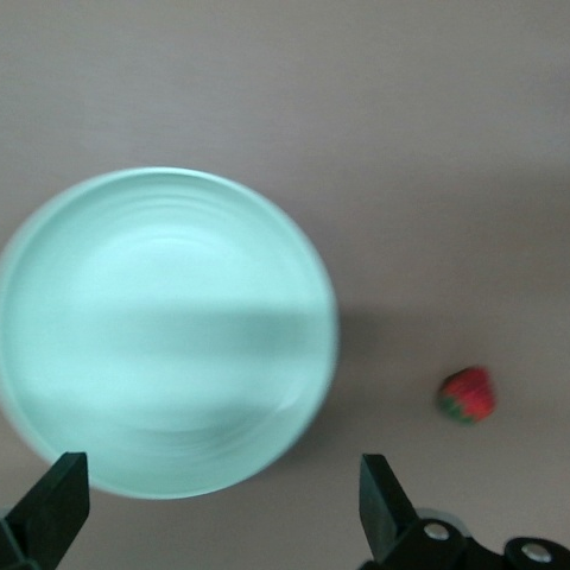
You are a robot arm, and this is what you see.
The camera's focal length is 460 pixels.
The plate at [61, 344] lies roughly 6.4 inches from the fingertips.
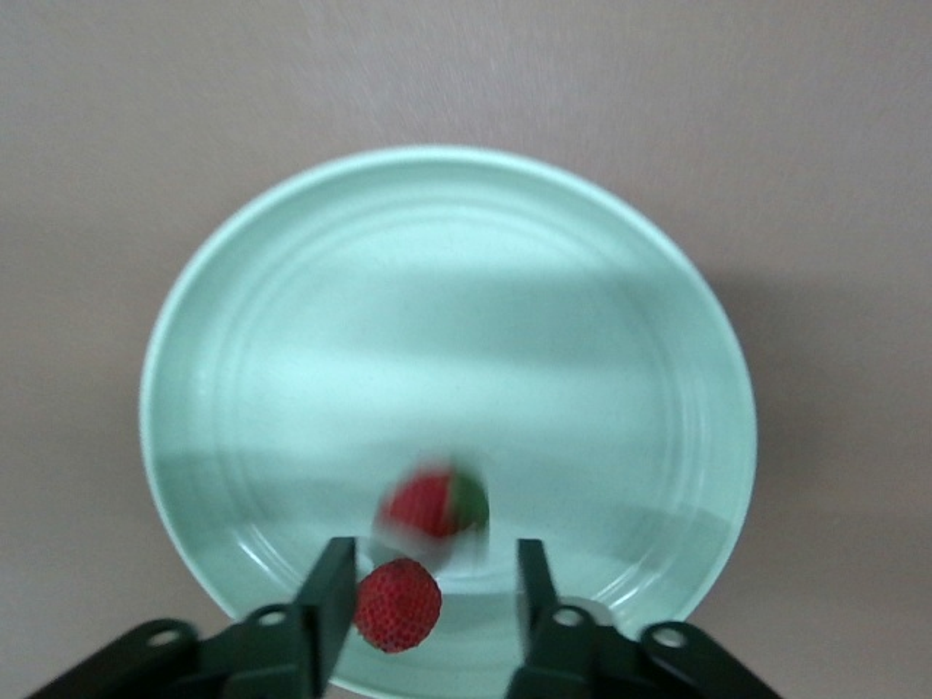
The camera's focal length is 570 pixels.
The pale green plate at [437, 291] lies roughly 3.4 inches from the fingertips.
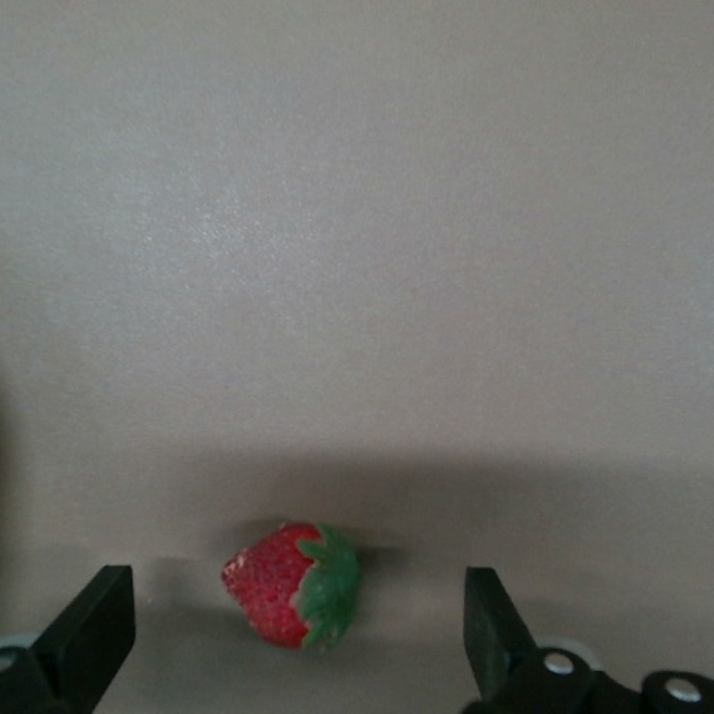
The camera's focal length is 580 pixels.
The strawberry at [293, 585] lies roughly 0.9 inches from the fingertips.
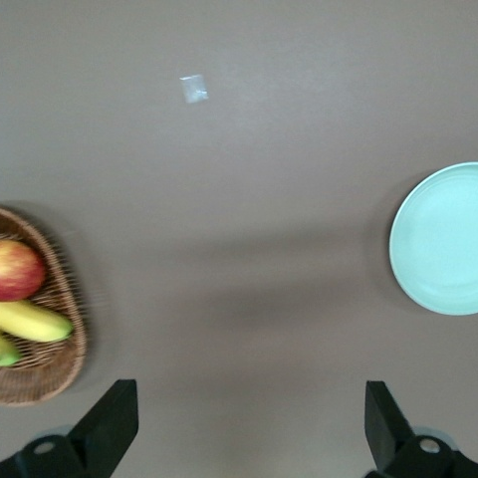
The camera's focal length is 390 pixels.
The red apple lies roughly 16.2 inches from the fingertips.
